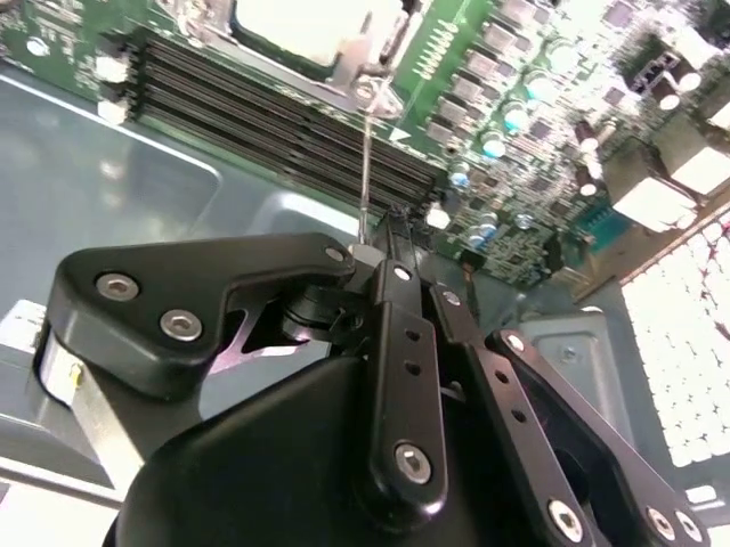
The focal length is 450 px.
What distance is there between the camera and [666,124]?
0.171 meters

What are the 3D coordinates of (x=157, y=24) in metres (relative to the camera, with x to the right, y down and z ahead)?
(-0.081, -0.097, 0.177)

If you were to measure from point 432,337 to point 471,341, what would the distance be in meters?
0.018

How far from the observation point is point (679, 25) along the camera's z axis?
0.489 feet

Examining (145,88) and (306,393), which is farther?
(145,88)

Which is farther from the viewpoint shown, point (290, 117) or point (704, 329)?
point (290, 117)

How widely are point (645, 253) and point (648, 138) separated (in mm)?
46

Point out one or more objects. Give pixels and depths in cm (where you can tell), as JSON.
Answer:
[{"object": "cpu cover", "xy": [363, 63], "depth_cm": 17.0}, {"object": "thin wire locking lever", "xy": [365, 171]}]

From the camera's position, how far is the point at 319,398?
75mm

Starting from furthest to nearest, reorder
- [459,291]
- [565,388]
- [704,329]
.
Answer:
[459,291], [704,329], [565,388]

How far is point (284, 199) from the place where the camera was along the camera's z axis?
224 millimetres

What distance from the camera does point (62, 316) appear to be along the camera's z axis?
6.7cm

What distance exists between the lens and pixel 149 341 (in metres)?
0.066

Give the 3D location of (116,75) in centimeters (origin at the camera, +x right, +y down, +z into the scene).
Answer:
(-9.7, -7.7, 17.7)

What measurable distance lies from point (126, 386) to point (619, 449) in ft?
0.303

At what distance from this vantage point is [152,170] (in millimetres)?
202

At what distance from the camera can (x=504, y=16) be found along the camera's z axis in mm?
151

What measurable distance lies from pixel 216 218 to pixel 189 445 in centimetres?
15.6
